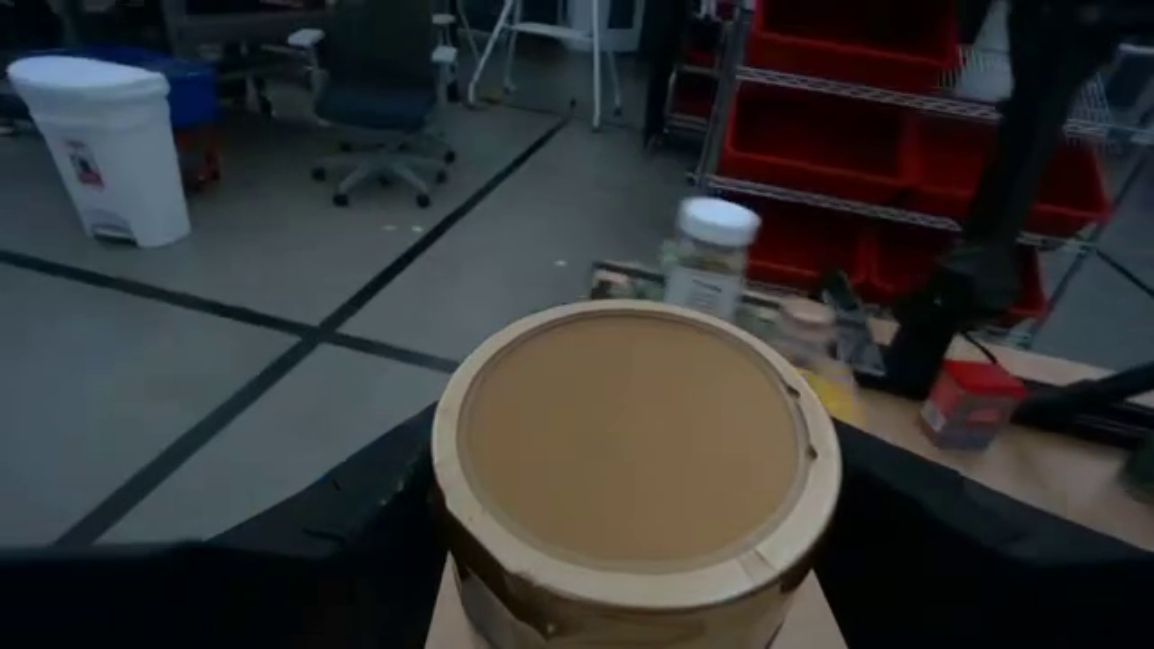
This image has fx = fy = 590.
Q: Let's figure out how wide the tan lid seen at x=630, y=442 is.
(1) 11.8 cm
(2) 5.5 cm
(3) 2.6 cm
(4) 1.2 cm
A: (2) 5.5 cm
